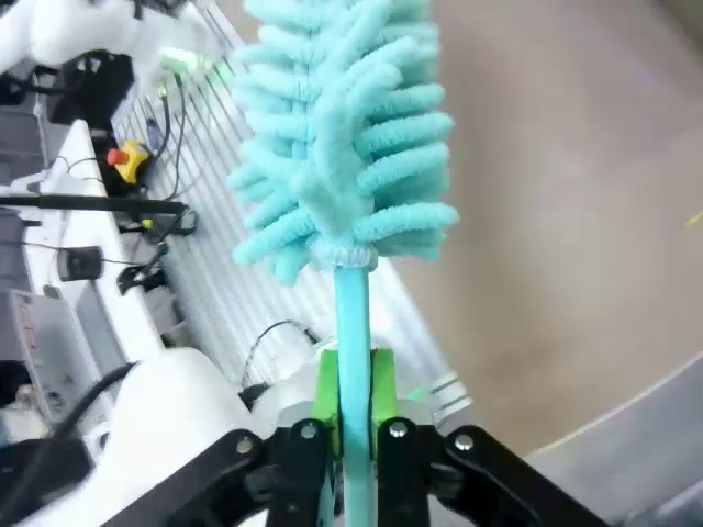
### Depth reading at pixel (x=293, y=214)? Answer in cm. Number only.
10.9

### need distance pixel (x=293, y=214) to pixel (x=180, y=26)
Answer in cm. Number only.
86.1

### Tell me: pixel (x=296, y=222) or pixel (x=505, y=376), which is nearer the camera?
pixel (x=296, y=222)

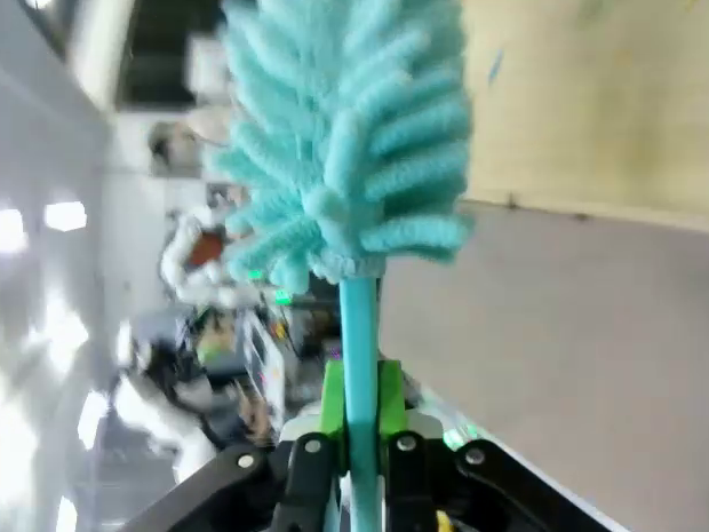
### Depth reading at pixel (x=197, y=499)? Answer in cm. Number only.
7.8

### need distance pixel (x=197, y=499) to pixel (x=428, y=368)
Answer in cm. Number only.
89.6

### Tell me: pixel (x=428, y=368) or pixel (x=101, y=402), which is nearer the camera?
pixel (x=428, y=368)

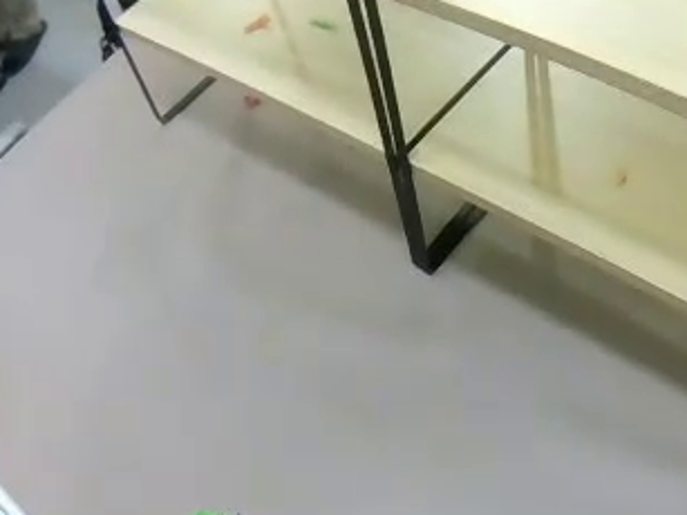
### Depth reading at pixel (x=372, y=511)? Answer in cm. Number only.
65.5

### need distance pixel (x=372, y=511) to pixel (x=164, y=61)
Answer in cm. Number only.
67.4

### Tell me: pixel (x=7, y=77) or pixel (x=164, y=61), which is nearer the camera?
pixel (x=164, y=61)

